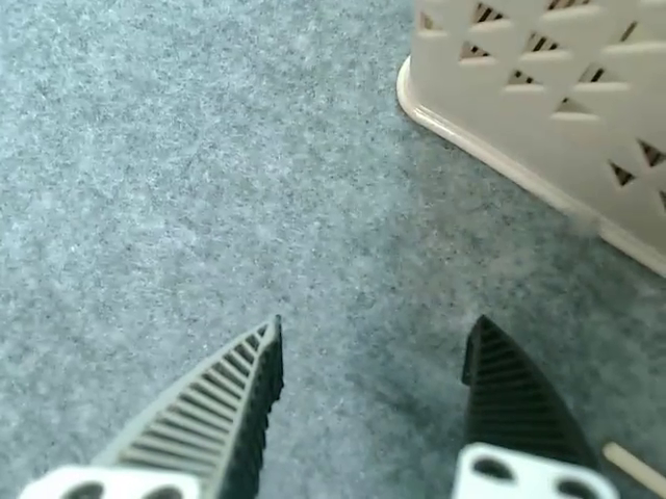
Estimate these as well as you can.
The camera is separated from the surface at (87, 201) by 193 mm.
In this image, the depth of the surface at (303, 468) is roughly 163 mm.
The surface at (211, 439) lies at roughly 85 mm from the camera.
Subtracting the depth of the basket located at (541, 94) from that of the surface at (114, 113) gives 70 mm.
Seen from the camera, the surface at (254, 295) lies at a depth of 177 mm.
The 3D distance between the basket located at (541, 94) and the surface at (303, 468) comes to 140 mm.
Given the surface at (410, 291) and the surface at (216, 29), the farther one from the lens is the surface at (216, 29).
